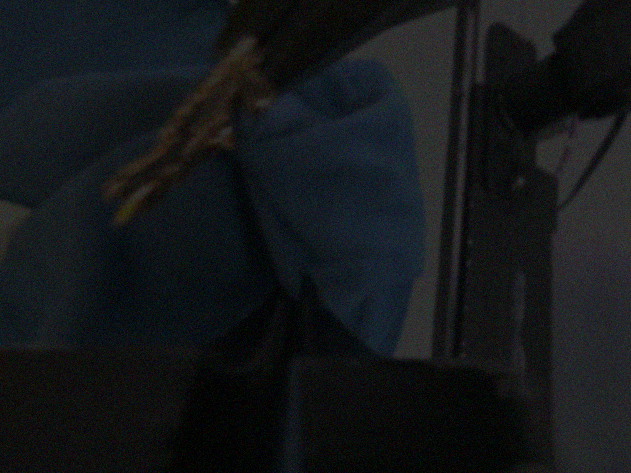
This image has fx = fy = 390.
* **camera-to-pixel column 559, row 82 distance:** 0.338 meters
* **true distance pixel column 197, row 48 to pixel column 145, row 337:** 0.203 meters
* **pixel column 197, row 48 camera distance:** 0.264 meters
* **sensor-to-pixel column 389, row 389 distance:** 0.032 meters
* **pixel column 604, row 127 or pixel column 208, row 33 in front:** pixel column 208, row 33
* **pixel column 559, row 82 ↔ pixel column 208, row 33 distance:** 0.299 meters
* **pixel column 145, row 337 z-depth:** 0.154 meters
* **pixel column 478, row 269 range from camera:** 0.358 meters
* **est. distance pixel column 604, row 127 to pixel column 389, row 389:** 0.604 meters
